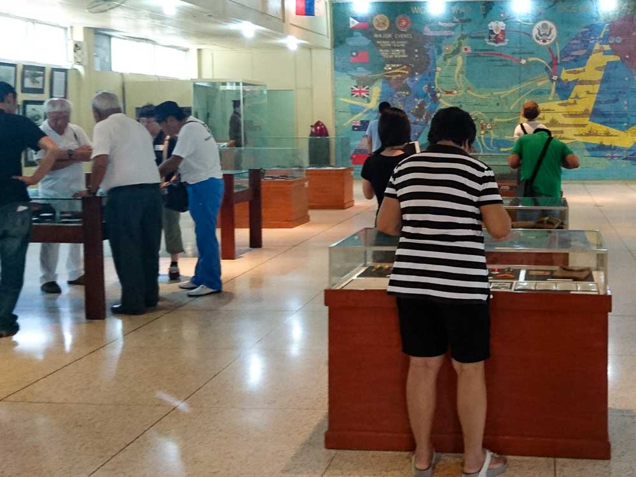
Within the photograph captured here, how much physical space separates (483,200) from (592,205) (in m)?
13.3

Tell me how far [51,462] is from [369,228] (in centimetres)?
178

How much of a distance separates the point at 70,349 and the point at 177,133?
2.57m

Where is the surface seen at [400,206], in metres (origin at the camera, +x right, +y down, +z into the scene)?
(0.33, -0.13, 3.92)

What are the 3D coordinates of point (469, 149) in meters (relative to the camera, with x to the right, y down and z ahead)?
(0.61, -0.36, 3.90)

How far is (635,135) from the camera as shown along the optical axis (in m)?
21.8

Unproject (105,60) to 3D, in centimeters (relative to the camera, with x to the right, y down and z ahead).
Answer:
(-378, -317, 1723)

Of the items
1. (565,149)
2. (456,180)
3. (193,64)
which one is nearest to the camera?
(456,180)

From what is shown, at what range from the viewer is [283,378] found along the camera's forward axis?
18.1ft

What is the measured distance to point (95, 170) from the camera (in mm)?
7099

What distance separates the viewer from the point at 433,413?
3981 millimetres

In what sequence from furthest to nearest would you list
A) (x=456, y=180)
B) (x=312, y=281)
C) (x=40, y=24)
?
(x=40, y=24), (x=312, y=281), (x=456, y=180)

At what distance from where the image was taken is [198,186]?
828 cm

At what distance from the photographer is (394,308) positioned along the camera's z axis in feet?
13.8

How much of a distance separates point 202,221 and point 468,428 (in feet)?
15.7

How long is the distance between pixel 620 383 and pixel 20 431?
3155mm

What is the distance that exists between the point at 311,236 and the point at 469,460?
855cm

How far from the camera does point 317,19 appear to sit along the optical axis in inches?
851

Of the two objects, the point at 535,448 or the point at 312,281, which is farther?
the point at 312,281

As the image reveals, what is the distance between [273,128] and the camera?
2293cm

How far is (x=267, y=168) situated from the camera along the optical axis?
1384 centimetres

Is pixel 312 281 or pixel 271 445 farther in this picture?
pixel 312 281

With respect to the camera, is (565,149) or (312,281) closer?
(565,149)
